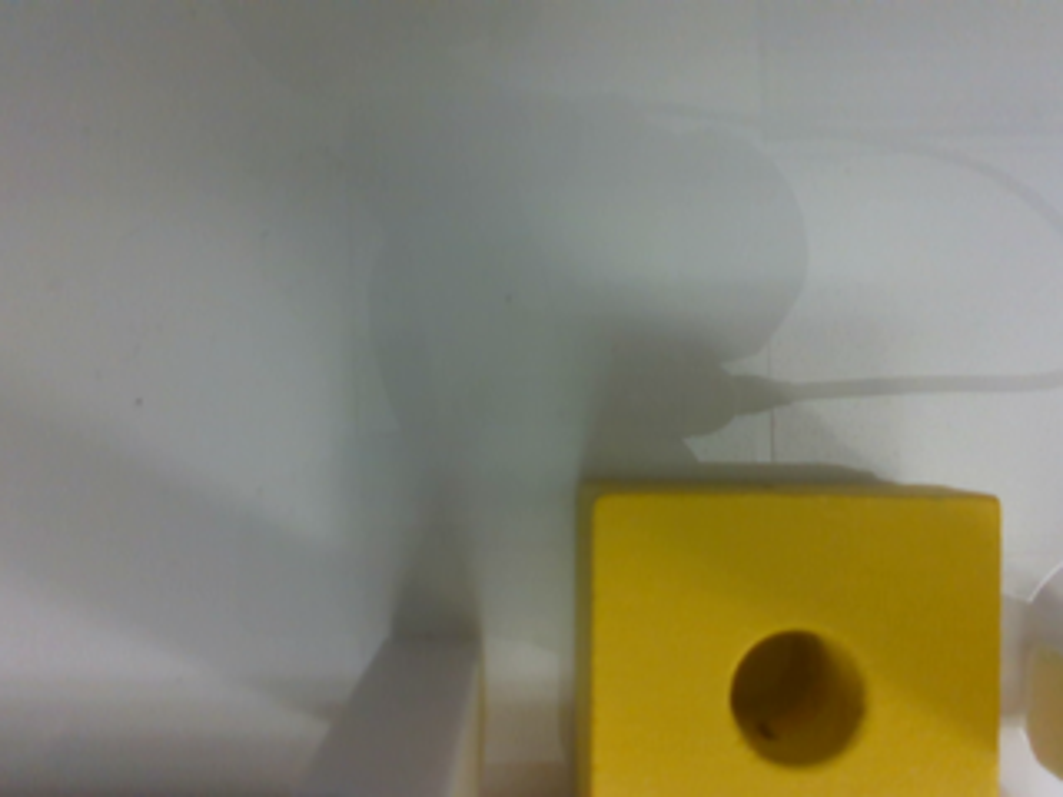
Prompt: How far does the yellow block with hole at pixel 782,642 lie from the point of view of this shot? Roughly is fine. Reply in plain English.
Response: About 14 centimeters.

